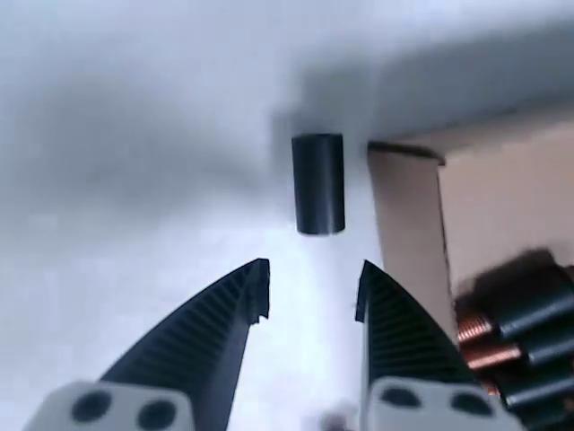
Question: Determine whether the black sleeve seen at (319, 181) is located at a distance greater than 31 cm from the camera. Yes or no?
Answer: No.

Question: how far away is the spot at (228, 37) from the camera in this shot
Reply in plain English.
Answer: The camera sees the spot at (228, 37) at a depth of 13.4 cm.

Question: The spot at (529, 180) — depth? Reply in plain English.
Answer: The spot at (529, 180) is at a depth of 16.9 cm.

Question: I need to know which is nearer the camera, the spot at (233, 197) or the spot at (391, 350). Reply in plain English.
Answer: Between the spot at (233, 197) and the spot at (391, 350), the one more in the foreground is the spot at (391, 350).

